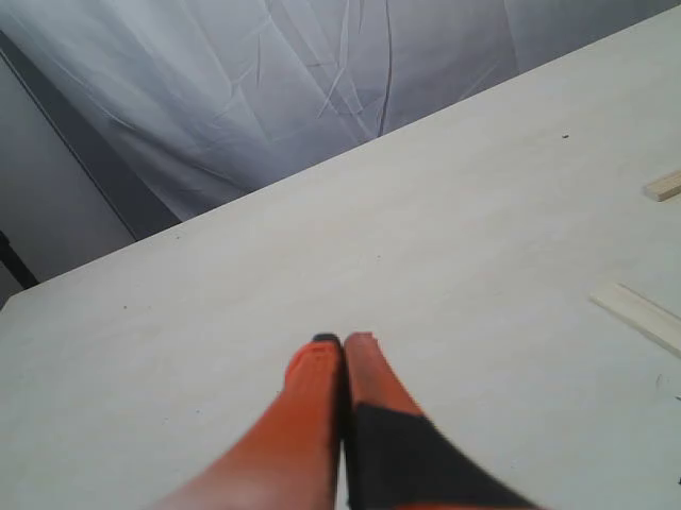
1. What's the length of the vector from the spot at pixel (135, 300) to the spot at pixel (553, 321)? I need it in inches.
16.9 inches.
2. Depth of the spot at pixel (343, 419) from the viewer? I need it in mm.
102 millimeters.
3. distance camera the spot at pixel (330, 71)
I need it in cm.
78.6 centimeters.
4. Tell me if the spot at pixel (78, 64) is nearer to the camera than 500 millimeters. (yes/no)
No.
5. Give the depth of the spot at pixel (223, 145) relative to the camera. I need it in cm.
85.6 centimeters.
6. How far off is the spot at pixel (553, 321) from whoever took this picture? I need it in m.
0.335 meters.
